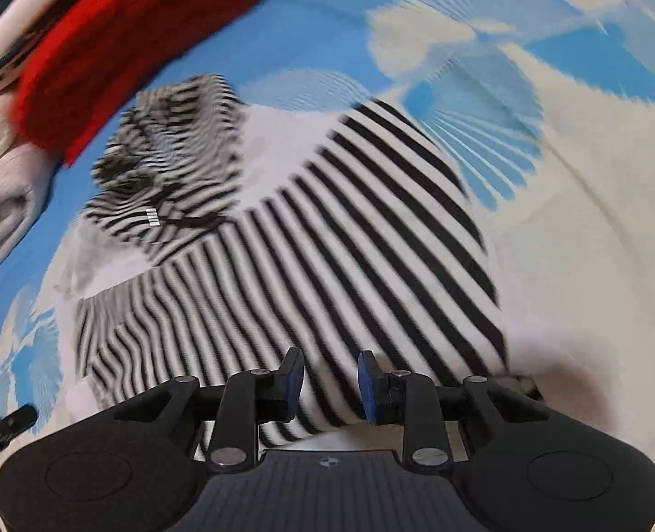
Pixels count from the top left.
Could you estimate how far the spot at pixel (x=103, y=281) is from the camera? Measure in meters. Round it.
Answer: 0.33
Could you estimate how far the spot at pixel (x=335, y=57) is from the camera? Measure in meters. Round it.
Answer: 0.33
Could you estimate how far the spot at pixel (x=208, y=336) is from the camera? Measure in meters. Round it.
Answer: 0.25
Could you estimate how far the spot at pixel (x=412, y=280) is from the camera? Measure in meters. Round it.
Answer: 0.20
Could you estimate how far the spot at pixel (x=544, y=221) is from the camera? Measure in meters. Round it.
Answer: 0.18
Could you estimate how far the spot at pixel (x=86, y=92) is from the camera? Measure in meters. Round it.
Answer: 0.48
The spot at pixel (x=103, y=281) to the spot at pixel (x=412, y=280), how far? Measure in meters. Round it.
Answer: 0.33
